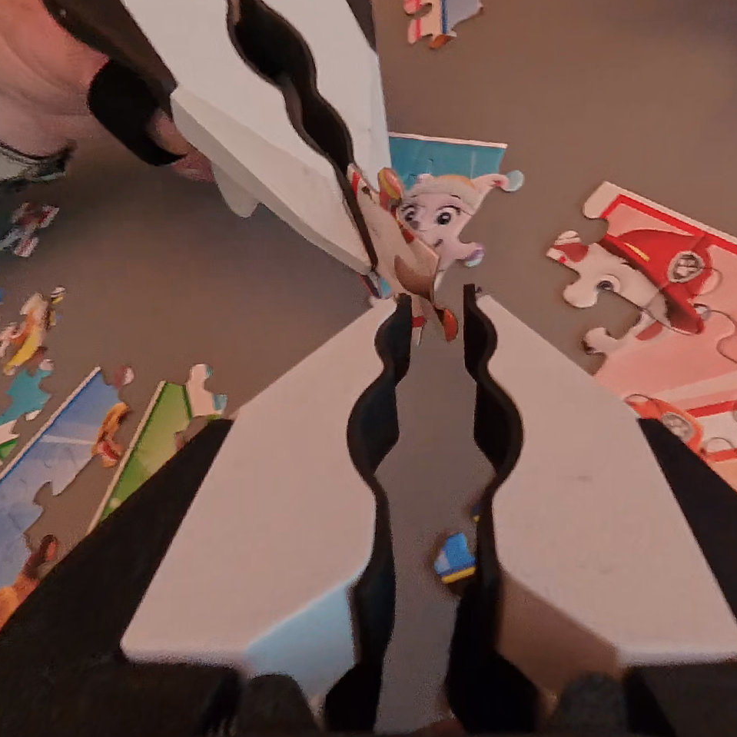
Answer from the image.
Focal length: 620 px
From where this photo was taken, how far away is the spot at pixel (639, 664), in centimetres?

6.0 cm.

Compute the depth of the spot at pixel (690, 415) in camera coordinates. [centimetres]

15.9 cm.

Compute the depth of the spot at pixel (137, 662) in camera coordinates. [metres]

0.066 m.

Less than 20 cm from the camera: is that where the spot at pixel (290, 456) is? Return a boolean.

True

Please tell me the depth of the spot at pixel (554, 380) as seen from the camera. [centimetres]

10.0 cm.

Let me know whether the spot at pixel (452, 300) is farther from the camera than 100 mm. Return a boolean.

True

